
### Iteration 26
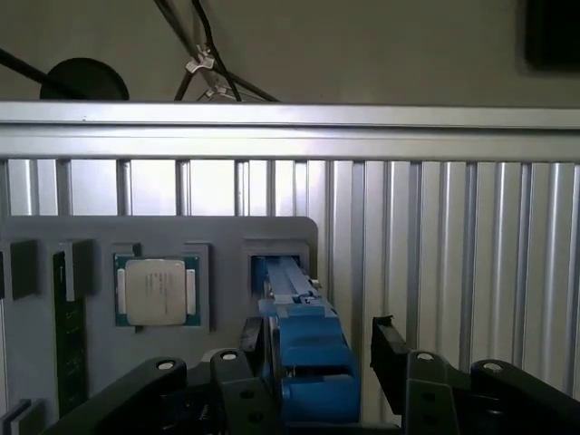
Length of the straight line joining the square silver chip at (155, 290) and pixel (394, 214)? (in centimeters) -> 16.9 centimeters
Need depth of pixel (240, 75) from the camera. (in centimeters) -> 106.0 centimeters
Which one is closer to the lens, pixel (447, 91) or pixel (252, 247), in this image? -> pixel (252, 247)

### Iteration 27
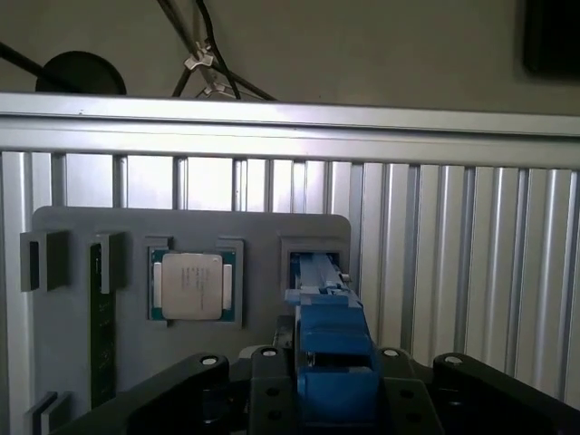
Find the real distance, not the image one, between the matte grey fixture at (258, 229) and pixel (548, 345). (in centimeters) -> 23.2 centimeters
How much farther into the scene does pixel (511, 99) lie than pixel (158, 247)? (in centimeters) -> 87.4 centimeters
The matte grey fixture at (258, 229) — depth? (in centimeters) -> 23.6 centimeters
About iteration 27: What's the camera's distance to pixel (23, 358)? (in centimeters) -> 23.5 centimeters
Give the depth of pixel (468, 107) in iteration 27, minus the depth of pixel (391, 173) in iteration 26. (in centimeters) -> 84.4 centimeters

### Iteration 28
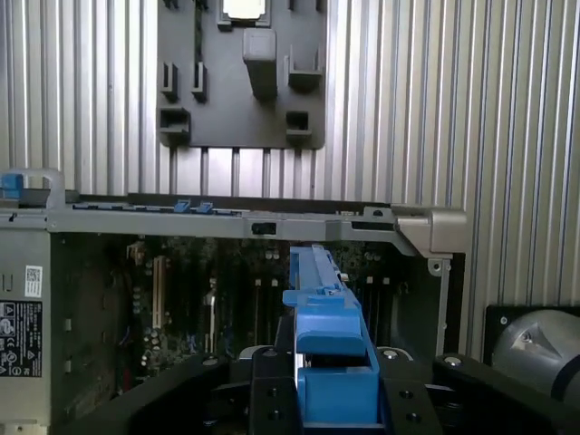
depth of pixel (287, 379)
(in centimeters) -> 9.9 centimeters
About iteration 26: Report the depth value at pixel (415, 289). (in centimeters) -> 25.6 centimeters
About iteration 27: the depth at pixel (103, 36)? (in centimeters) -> 104.4 centimeters
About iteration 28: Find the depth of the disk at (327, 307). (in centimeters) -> 12.4 centimeters
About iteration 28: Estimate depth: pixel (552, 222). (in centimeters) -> 48.2 centimeters
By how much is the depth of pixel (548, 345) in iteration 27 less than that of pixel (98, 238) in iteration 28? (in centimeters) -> 10.1 centimeters
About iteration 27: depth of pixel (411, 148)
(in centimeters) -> 25.5 centimeters
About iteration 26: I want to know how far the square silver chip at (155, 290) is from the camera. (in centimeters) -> 22.8 centimeters
